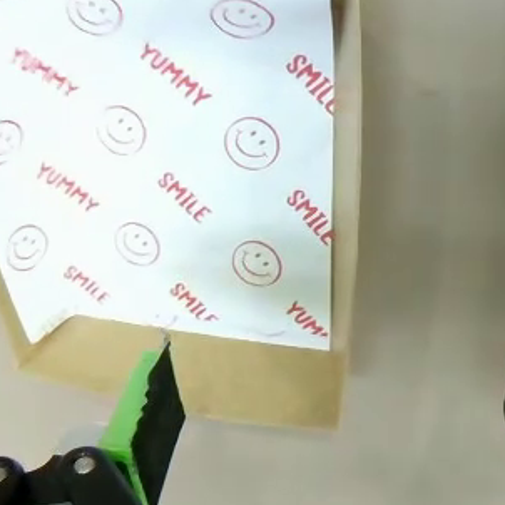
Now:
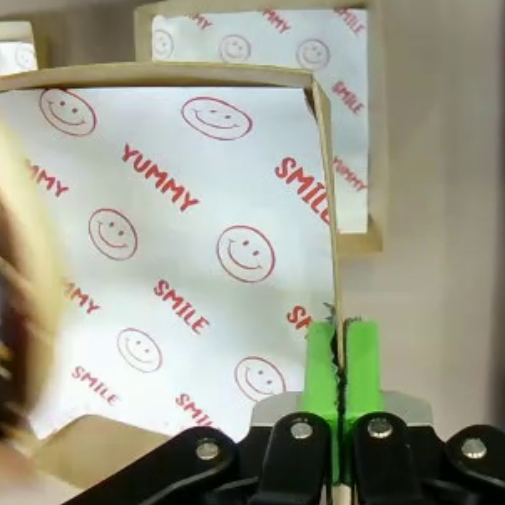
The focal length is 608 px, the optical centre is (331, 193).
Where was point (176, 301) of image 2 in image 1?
moved
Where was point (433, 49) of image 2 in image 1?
out of view
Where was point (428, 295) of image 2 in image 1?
out of view
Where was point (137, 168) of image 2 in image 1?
moved
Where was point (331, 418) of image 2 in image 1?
on the gripper
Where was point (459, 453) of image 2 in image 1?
on the gripper
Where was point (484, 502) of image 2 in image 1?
on the gripper
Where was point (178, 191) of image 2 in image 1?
moved
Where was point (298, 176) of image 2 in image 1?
moved
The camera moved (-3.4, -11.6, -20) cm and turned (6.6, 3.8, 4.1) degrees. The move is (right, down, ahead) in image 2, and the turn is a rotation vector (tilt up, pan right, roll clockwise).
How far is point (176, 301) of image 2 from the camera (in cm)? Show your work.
In image 1: it moved, so can't triangulate
Depth ≈ 15.8 cm
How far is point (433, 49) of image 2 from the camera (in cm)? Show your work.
In image 1: out of view, so can't triangulate
Depth ≈ 32.7 cm
